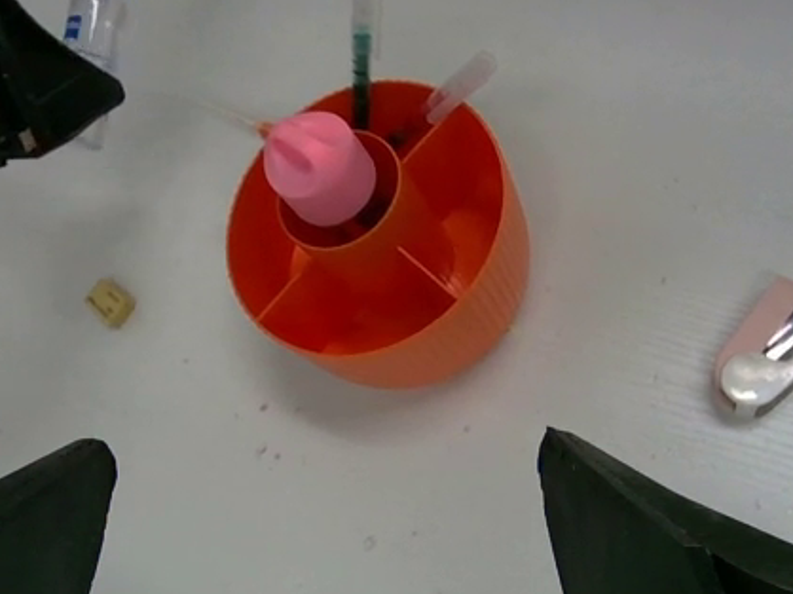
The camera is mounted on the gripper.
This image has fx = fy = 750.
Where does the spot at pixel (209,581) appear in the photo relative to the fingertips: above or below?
Below.
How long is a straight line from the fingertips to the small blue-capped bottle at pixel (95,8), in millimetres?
About 363 mm.
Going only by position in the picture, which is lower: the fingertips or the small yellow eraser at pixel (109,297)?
The fingertips.
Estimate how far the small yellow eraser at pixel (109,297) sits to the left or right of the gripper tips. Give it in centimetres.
Left: 16.3 cm.
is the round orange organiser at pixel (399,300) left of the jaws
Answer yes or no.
No.
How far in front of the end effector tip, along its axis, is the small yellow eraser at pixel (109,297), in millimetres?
About 288 mm.
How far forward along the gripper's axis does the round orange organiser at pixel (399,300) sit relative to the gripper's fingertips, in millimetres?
About 193 mm.
